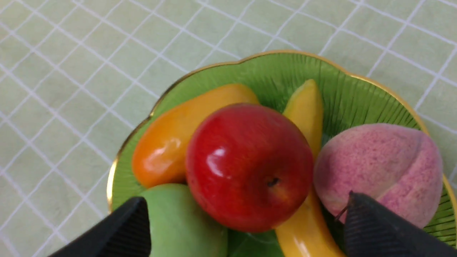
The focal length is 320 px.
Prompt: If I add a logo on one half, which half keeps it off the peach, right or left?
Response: left

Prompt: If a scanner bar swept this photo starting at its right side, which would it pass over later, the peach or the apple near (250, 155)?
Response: the apple

